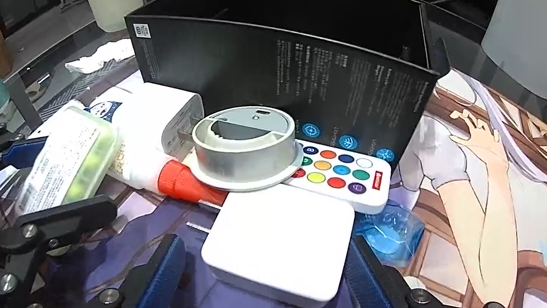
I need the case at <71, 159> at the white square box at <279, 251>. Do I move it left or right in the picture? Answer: right
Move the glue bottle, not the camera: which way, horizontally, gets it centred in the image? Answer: right
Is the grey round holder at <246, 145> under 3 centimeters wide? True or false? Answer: False.
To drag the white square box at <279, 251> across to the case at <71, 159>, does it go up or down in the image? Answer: up
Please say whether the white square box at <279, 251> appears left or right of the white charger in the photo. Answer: right
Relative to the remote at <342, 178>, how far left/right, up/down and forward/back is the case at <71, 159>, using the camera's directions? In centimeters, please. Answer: left 13.8, up 0.9, back 0.7
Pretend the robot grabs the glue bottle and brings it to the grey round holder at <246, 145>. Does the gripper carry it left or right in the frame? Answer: right
